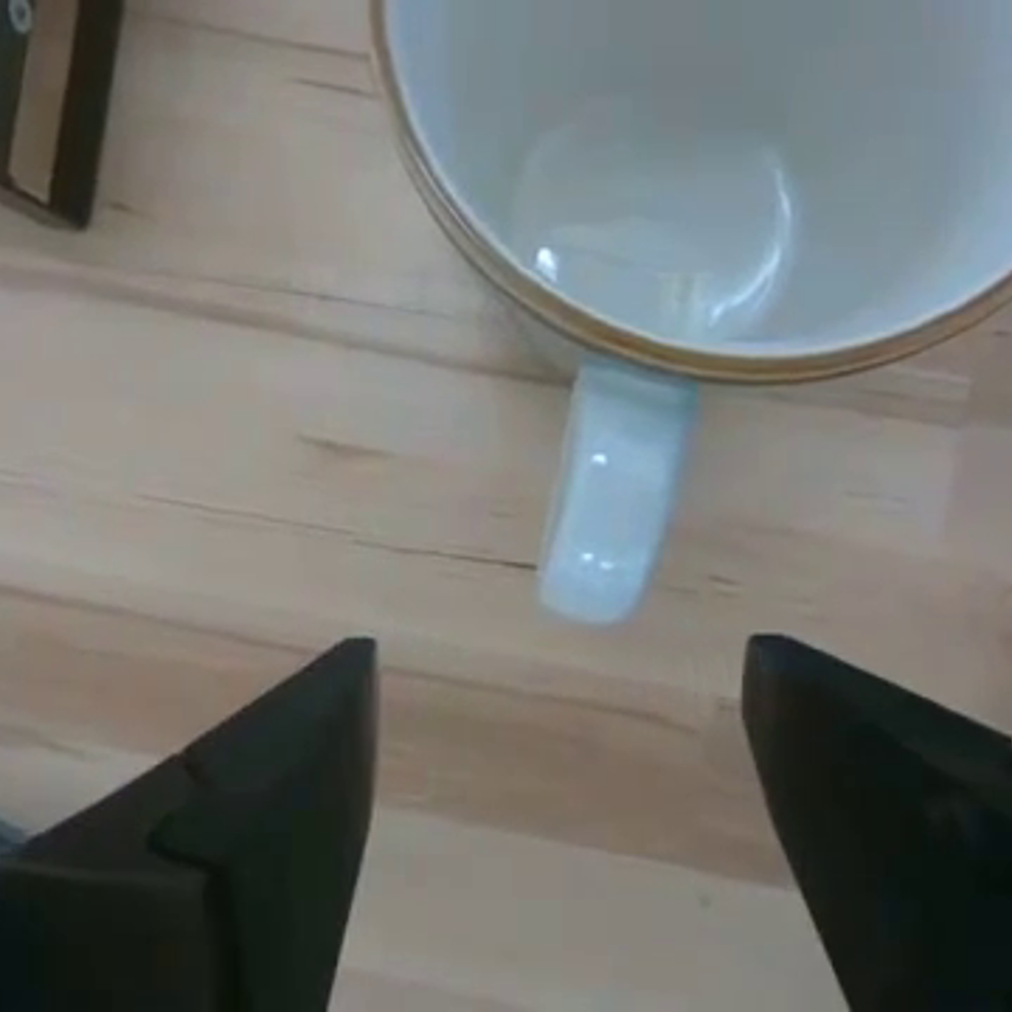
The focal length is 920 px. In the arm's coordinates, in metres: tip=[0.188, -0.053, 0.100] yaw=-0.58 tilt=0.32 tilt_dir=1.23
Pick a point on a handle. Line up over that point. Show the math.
Handle: at (600, 521)
Going straight down, the gripper lands at: (559, 630)
Error right in the picture ≈ 0.005 m
Error up in the picture ≈ 0.015 m
Picture right, in the arm's axes = (cos(yaw), sin(yaw)) = (cos(-0.58), sin(-0.58)) = (0.836, -0.548)
Picture up, in the arm's axes = (-sin(yaw), cos(yaw)) = (0.548, 0.836)
Move = error right · picture right + error up · picture up = 0.005 · (0.836, -0.548) + 0.015 · (0.548, 0.836) = (0.012, 0.010) m
Goal = tip + move = (0.188, -0.053) + (0.012, 0.010) = (0.200, -0.043) m
Distance to move = √(0.012² + 0.010²) = 0.016 m
Lined up to begin with (within 0.02 m)? 0.016 < 0.02, so yes
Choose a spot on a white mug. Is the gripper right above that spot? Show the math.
White mug: at (782, 170)
Going straight down, the gripper lands at: (559, 630)
Error right in the picture ≈ 0.054 m
Error up in the picture ≈ 0.094 m
Picture right, in the arm's axes = (cos(yaw), sin(yaw)) = (cos(-0.58), sin(-0.58)) = (0.836, -0.548)
Picture up, in the arm's axes = (-sin(yaw), cos(yaw)) = (0.548, 0.836)
Move = error right · picture right + error up · picture up = 0.054 · (0.836, -0.548) + 0.094 · (0.548, 0.836) = (0.097, 0.049) m
Goal = tip + move = (0.188, -0.053) + (0.097, 0.049) = (0.285, -0.004) m
Distance to move = √(0.097² + 0.049²) = 0.109 m
Lined up (within 0.02 m)? 0.109 ≥ 0.02, so no
